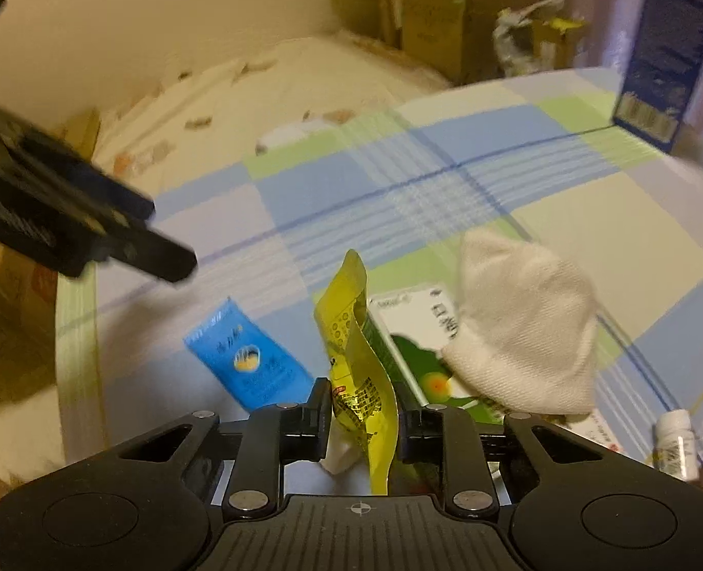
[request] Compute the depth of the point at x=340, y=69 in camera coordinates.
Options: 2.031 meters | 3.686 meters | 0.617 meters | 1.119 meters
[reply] 1.119 meters
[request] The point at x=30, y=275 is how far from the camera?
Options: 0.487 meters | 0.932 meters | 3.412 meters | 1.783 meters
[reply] 0.487 meters
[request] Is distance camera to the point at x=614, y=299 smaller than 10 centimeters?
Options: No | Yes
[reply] No
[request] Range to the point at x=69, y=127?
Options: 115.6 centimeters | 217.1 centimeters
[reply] 115.6 centimeters
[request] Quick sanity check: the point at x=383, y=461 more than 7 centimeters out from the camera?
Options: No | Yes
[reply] Yes
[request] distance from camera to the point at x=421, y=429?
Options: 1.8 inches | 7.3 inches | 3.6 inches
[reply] 3.6 inches
